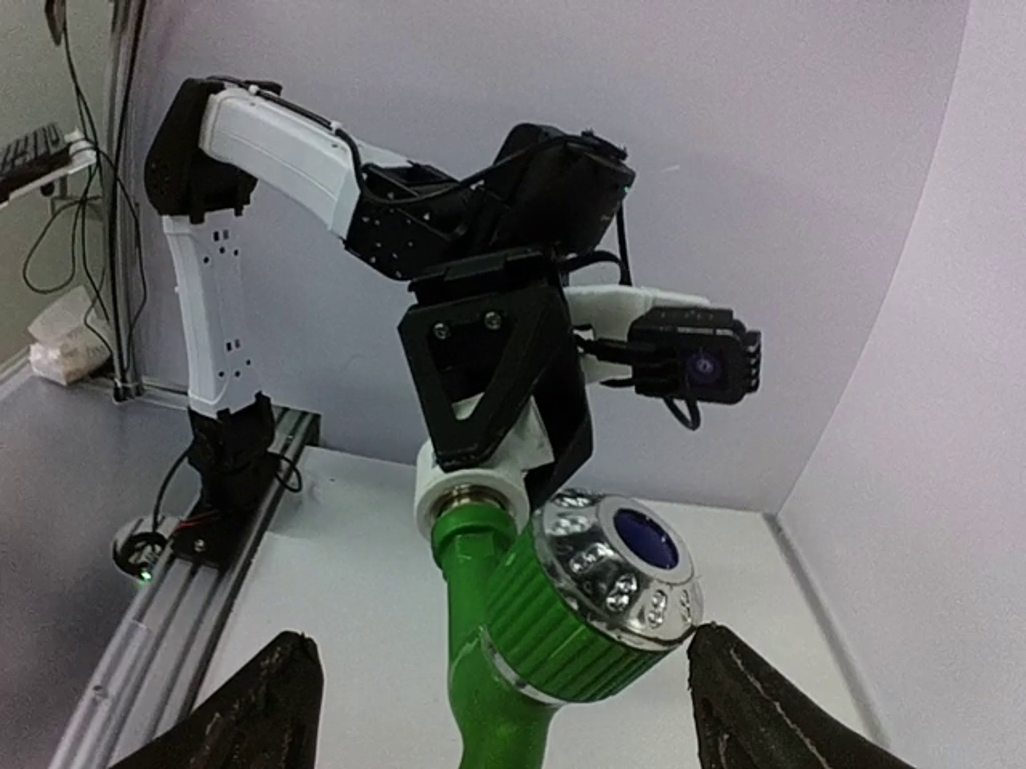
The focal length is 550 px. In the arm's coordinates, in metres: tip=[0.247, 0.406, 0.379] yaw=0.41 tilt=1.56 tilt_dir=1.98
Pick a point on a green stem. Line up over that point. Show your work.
Green stem: at (504, 728)
Spot straight below the gripper: (513, 661)
Gap right in the image: about 0.005 m
Gap up in the image: about -0.002 m
Image right, in the arm's axes = (cos(yaw), sin(yaw)) = (cos(0.41), sin(0.41)) = (0.917, 0.399)
Image up, in the arm's axes = (-sin(yaw), cos(yaw)) = (-0.399, 0.917)
Move = gap right * image right + gap up * image up = 0.005 * (0.917, 0.399) + (-0.002) * (-0.399, 0.917) = (0.005, 0.000) m
Target = tip + move = (0.247, 0.406) + (0.005, 0.000) = (0.252, 0.406) m
Distance to move = sqrt(0.005^2 + 0.000^2) = 0.005 m
Lined up before moving (within 0.02 m)? 0.005 < 0.02, so yes
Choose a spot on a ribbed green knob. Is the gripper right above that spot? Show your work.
Ribbed green knob: at (593, 591)
Spot straight below the gripper: (513, 661)
Gap right in the image: about 0.008 m
Gap up in the image: about 0.002 m
Image right, in the arm's axes = (cos(yaw), sin(yaw)) = (cos(0.41), sin(0.41)) = (0.917, 0.399)
Image up, in the arm's axes = (-sin(yaw), cos(yaw)) = (-0.399, 0.917)
Move = gap right * image right + gap up * image up = 0.008 * (0.917, 0.399) + 0.002 * (-0.399, 0.917) = (0.007, 0.005) m
Target = tip + move = (0.247, 0.406) + (0.007, 0.005) = (0.254, 0.411) m
Distance to move = sqrt(0.007^2 + 0.005^2) = 0.009 m
Lined up (within 0.02 m)? 0.009 < 0.02, so yes
